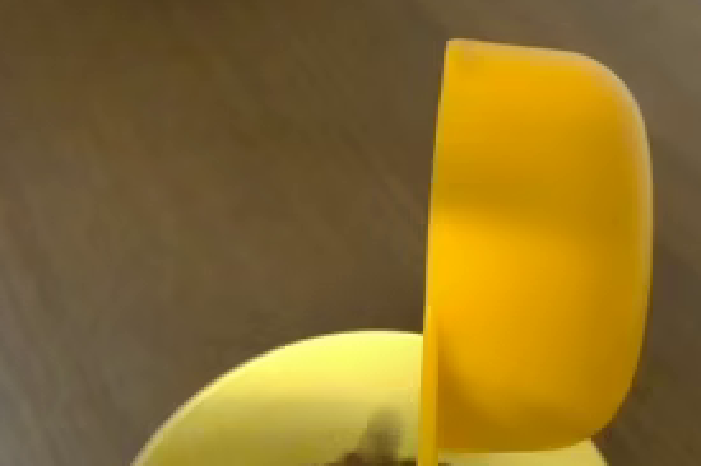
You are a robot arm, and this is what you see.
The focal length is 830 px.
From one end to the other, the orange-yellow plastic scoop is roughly 51 millimeters.
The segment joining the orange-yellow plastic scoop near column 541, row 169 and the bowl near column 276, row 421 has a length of 146 millimeters.
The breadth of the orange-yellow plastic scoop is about 28 millimeters.
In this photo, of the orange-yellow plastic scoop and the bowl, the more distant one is the bowl.
